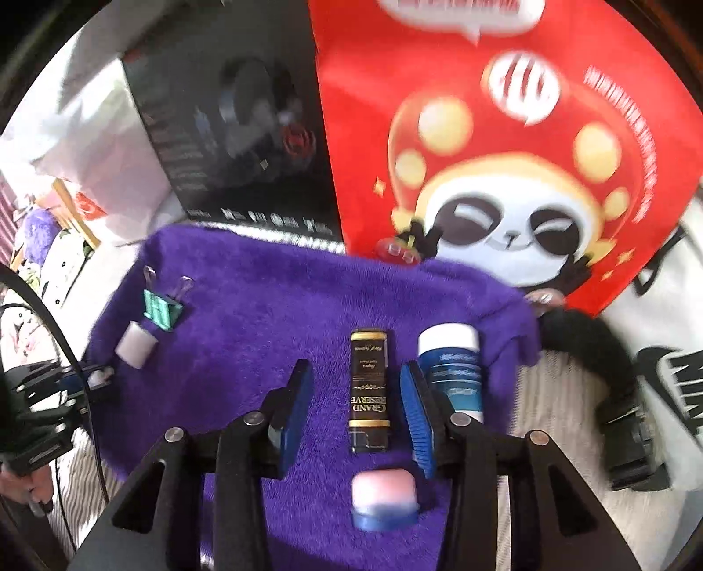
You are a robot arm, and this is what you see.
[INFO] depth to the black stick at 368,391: 150 millimeters.
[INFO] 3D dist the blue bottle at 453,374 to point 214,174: 246 millimeters.
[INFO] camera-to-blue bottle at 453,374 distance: 129 millimeters.
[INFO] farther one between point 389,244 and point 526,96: Point 389,244.
